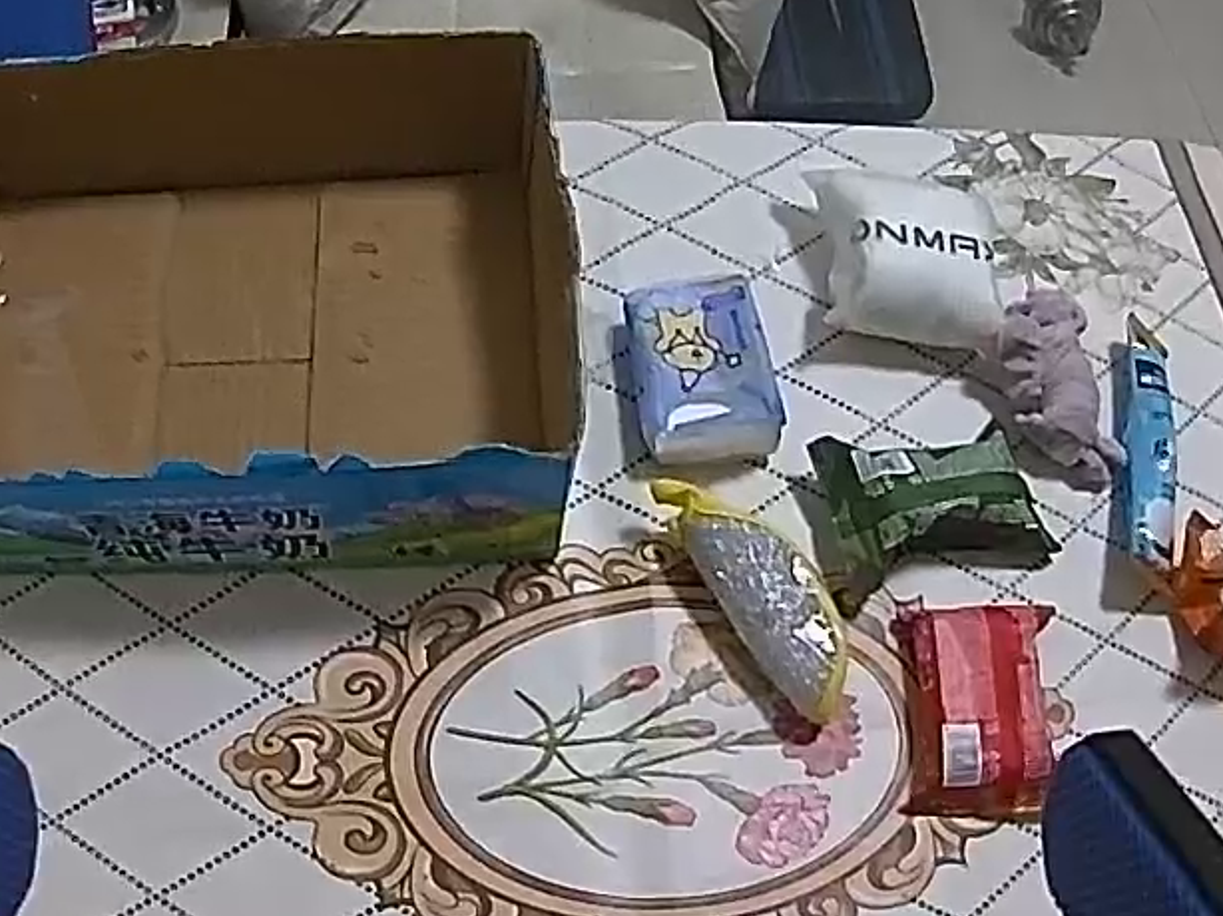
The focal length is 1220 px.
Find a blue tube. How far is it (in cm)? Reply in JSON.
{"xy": [1138, 445], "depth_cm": 60.5}
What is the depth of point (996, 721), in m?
0.516
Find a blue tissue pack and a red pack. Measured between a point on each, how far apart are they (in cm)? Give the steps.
Blue tissue pack: at (700, 375), depth ≈ 60.6 cm
Red pack: at (978, 703), depth ≈ 52.2 cm
Difference in the image plane ≈ 19.4 cm
Depth difference = 60.6 - 52.2 = 8.4 cm
Distance = √(difference in the image plane² + depth difference²) = √(19.4² + 8.4²) = 21.1 cm
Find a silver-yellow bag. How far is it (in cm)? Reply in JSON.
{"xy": [759, 594], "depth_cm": 54.2}
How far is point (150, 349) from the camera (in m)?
0.626
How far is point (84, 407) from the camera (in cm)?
60.7
